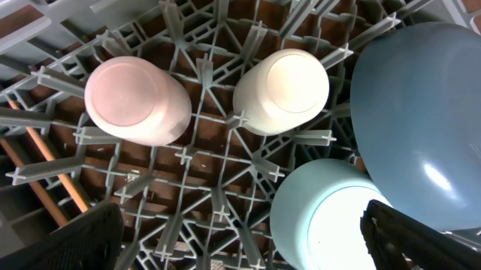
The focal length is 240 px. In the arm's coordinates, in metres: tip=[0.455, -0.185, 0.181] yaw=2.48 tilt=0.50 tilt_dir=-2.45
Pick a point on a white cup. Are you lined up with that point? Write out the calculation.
White cup: pixel (281, 93)
Where the gripper would land: (220, 175)
Error right in the picture: about 0.040 m
Error up in the picture: about 0.069 m
Picture right, in the arm's axes = (cos(yaw), sin(yaw)) = (cos(2.48), sin(2.48)) = (-0.789, 0.614)
Picture up, in the arm's axes = (-sin(yaw), cos(yaw)) = (-0.614, -0.789)
Move = error right * picture right + error up * picture up = 0.040 * (-0.789, 0.614) + 0.069 * (-0.614, -0.789) = (-0.074, -0.030) m
Target = tip + move = (0.455, -0.185) + (-0.074, -0.030) = (0.381, -0.215) m
Length of the move = sqrt((-0.074)^2 + (-0.030)^2) = 0.080 m
Lined up (within 0.02 m)? 0.080 >= 0.02, so no
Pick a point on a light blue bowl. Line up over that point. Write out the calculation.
Light blue bowl: pixel (416, 82)
Where the gripper would land: (220, 175)
Error right in the picture: about 0.145 m
Error up in the picture: about 0.080 m
Picture right, in the arm's axes = (cos(yaw), sin(yaw)) = (cos(2.48), sin(2.48)) = (-0.789, 0.614)
Picture up, in the arm's axes = (-sin(yaw), cos(yaw)) = (-0.614, -0.789)
Move = error right * picture right + error up * picture up = 0.145 * (-0.789, 0.614) + 0.080 * (-0.614, -0.789) = (-0.164, 0.026) m
Target = tip + move = (0.455, -0.185) + (-0.164, 0.026) = (0.291, -0.159) m
Length of the move = sqrt((-0.164)^2 + 0.026^2) = 0.166 m
Already lined up (within 0.02 m)? 0.166 >= 0.02, so no
